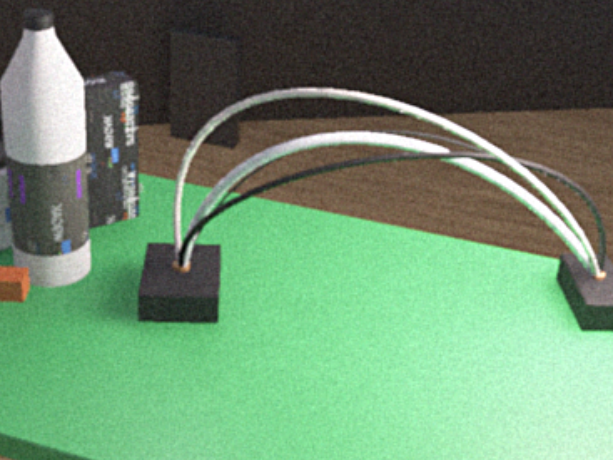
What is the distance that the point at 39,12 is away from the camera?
1143mm

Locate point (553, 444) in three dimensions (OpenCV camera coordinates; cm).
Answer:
(23.7, 20.5, 105.1)

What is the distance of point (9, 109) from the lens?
1.159m

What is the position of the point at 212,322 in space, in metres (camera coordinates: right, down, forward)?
(-0.103, 0.101, 1.198)

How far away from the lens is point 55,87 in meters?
1.147

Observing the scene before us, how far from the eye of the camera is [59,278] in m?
1.248

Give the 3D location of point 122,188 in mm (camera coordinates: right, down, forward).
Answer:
(-234, -53, 1380)

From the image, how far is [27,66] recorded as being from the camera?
1.141m

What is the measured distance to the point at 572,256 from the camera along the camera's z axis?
4.274 ft

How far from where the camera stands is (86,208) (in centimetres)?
124.5

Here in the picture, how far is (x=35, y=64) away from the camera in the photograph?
1.141 metres

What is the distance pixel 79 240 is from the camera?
124.6cm
